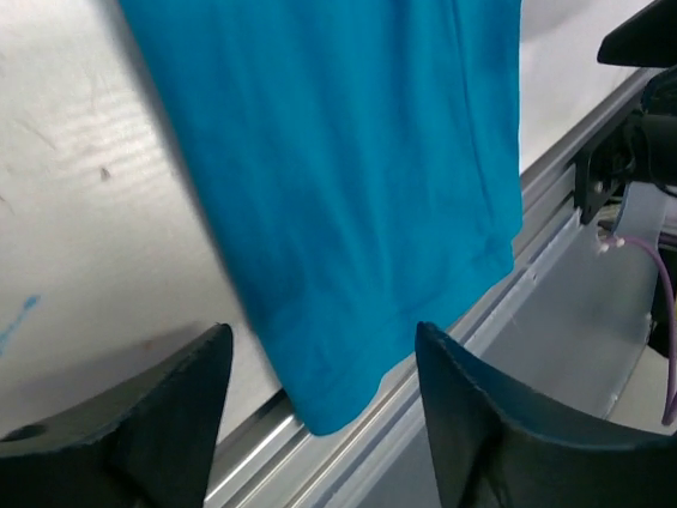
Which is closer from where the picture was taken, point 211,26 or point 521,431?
point 521,431

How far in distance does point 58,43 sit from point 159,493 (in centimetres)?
9.9

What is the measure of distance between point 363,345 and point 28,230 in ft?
0.45

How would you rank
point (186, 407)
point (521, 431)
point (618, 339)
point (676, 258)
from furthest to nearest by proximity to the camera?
1. point (676, 258)
2. point (618, 339)
3. point (186, 407)
4. point (521, 431)

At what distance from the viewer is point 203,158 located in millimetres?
133

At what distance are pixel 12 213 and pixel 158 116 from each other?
4.2 cm

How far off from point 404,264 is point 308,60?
10.1cm

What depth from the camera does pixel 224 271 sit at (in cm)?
15.4

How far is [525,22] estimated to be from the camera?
0.26 meters

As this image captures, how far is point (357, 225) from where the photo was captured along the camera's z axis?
0.19m

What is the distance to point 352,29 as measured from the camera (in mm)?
159

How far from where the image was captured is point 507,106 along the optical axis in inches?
9.71

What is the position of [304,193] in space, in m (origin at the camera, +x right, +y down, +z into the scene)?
(-0.012, -0.021, 0.164)

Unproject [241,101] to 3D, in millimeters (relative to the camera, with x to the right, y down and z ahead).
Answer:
(-28, -45, 136)

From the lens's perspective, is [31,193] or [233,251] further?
[233,251]

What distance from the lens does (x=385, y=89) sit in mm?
179

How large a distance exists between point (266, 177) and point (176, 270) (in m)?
0.04

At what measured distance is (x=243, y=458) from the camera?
181 mm

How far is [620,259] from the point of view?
0.55 m

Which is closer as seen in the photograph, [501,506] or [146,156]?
[501,506]

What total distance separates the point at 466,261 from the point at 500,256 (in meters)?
0.02

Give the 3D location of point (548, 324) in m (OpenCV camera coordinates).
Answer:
(0.185, 0.062, 0.407)

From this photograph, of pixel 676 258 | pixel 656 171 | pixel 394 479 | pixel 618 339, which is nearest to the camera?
pixel 394 479
